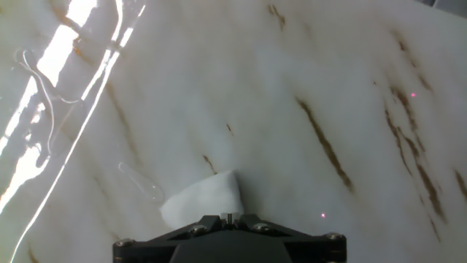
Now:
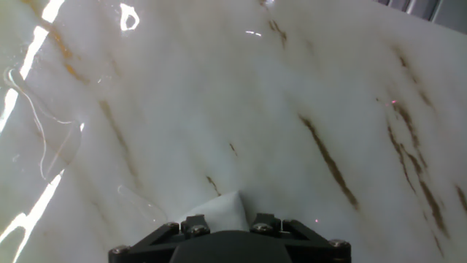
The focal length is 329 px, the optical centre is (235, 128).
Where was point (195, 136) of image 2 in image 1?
[194, 116]
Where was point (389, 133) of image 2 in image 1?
[386, 116]
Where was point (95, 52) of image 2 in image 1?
[102, 36]
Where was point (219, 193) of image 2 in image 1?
[215, 172]
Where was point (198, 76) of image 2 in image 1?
[197, 58]
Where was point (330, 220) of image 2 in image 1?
[324, 202]
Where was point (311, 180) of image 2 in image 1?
[306, 161]
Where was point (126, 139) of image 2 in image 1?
[128, 118]
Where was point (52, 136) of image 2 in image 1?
[59, 114]
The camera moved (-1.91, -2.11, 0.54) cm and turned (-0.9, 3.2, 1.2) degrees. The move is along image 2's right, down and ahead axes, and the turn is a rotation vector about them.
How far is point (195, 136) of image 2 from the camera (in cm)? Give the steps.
Match in image 1: (194, 116)
Lens distortion: small
With the camera's turn undone = (194, 116) rotated by (0.9, -3.2, -1.2) degrees = (175, 112)
Parallax in y = 112 − 136 = -24 px
Pixels from centre = 112 − 128 = -16 px
Depth = (focal length × move down − pixels from centre × move ahead) ÷ parallax = (329 × (-2.11) − (-16) × 0.54) ÷ (-24) = (-694.19 − (-8.64)) ÷ (-24) = -685.55 ÷ (-24) = 28.6 cm
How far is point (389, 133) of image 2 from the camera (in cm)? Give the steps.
Match in image 1: (386, 116)
Lens distortion: small
With the camera's turn undone = (386, 116) rotated by (0.9, -3.2, -1.2) degrees = (364, 108)
Parallax in x = 364 − 389 = -25 px
Pixels from centre = 364 − 235 = 129 px
Depth = (focal length × move right − pixels from centre × move ahead) ÷ parallax = (329 × (-1.91) − 129 × 0.54) ÷ (-25) = (-628.39 − 69.66) ÷ (-25) = -698.05 ÷ (-25) = 27.9 cm
